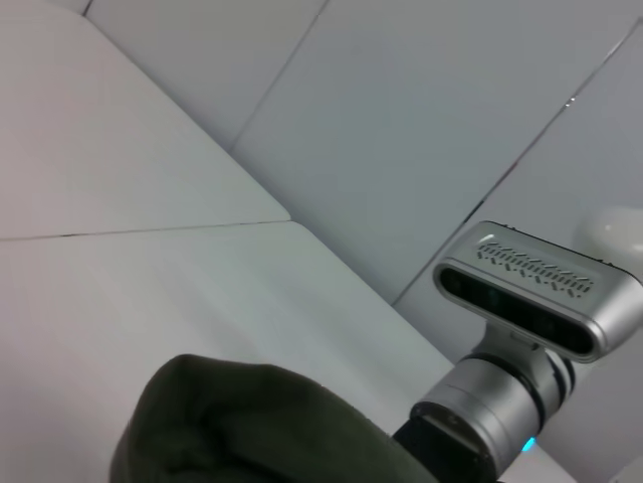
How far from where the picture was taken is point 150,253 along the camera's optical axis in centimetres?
63.0

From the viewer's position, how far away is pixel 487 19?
2.917 feet

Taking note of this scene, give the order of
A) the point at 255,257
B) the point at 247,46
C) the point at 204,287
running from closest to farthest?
the point at 204,287, the point at 255,257, the point at 247,46

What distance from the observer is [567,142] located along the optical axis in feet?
2.82

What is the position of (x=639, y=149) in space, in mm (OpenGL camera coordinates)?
(433, 128, -824)

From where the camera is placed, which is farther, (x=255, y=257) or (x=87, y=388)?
(x=255, y=257)

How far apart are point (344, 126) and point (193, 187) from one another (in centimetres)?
28.7

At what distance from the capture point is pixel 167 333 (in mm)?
538

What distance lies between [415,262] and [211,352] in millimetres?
486

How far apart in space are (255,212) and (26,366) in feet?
1.71

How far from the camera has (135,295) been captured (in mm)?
555

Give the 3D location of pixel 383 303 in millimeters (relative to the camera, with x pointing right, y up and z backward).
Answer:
(105, -89, -935)

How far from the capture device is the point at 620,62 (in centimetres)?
82.5

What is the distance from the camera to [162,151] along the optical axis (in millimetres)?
875

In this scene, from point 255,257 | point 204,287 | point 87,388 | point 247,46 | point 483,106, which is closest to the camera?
point 87,388

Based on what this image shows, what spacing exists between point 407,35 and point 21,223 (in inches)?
25.13

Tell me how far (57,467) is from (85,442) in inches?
1.11

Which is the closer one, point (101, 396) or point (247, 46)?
point (101, 396)

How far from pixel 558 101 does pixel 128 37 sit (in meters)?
0.75

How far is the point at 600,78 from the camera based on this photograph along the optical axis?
0.84m

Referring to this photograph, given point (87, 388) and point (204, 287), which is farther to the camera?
point (204, 287)

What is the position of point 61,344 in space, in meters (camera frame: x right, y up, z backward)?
(-0.185, -0.073, -0.452)

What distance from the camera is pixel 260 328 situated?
0.65m
